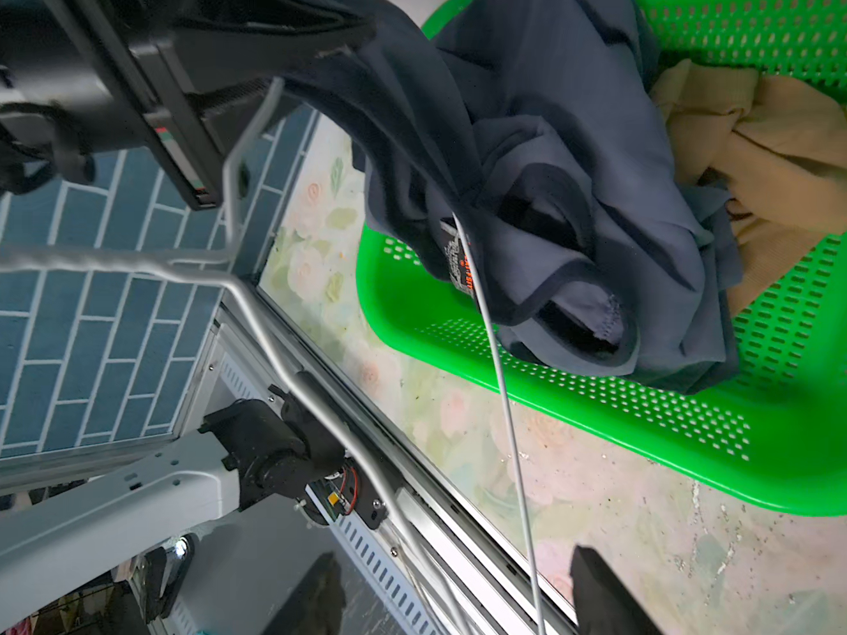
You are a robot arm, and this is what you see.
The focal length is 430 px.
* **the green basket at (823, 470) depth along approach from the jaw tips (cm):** 10.2
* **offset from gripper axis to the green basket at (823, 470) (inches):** right by 7.4 / down by 2.8
